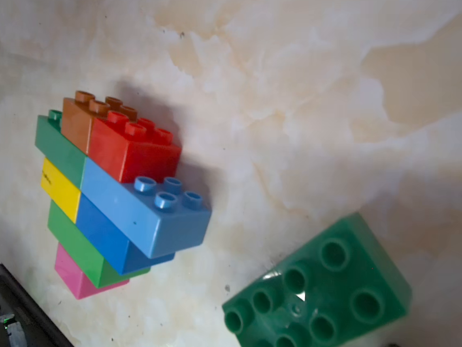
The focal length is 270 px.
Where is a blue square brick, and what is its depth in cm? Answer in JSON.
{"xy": [160, 215], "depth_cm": 11.7}
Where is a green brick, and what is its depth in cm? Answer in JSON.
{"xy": [335, 291], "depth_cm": 8.7}
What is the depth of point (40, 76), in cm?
25.1
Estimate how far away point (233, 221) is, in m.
0.134
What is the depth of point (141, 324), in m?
0.179
